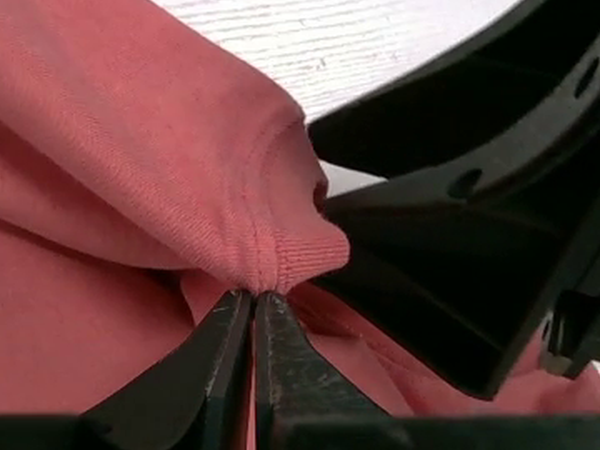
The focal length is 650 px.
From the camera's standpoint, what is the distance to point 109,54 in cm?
16.4

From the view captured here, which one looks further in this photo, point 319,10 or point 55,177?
point 319,10

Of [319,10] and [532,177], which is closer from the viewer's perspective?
[532,177]

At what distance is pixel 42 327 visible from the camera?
202 millimetres

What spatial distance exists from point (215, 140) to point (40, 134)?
0.04m

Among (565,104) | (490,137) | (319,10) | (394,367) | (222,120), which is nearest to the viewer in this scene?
(565,104)

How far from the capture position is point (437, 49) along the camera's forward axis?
299mm

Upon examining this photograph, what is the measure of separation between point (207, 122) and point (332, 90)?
0.12 meters

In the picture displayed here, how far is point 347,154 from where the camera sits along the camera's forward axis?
0.22 meters

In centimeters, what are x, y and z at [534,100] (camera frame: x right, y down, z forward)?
(6.5, -3.4, 18.3)

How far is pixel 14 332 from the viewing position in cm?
19.8

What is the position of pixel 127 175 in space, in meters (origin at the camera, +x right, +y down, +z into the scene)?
(-0.039, -0.011, 0.147)

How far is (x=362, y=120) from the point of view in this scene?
8.18 inches

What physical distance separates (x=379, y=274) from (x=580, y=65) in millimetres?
77

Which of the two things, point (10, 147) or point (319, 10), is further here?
point (319, 10)

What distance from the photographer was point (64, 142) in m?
0.15

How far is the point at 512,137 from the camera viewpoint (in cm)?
13.4

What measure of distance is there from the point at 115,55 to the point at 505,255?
107 millimetres

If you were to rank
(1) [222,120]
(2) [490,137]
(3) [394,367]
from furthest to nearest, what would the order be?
1. (3) [394,367]
2. (2) [490,137]
3. (1) [222,120]

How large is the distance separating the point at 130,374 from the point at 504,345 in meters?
0.12

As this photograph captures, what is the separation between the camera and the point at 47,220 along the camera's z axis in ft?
0.61

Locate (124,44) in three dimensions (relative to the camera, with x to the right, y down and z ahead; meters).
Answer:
(-0.046, -0.047, 0.167)
